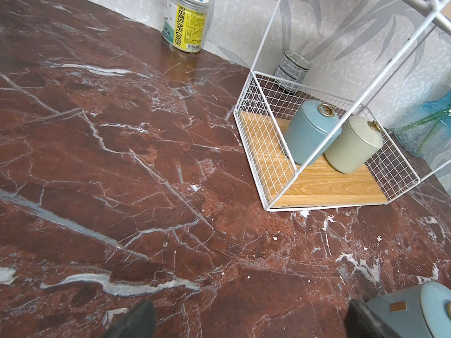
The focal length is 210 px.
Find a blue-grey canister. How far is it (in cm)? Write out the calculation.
Location: (314, 122)
Edge pixels: (293, 117), (321, 141)
Size in pixels = √((321 − 293)² + (141 − 117)²) = 37 px
True size ≈ 5.7 cm
Distance from the camera = focal length × true size / size in pixels = 210 × 5.7 / 37 = 32.4 cm
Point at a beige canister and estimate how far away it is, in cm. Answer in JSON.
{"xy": [358, 143], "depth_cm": 36.1}
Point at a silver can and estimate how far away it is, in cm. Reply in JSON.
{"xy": [293, 69], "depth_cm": 50.4}
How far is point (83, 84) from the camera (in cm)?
29.2
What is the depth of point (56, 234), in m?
0.192
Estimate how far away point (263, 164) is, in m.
0.338
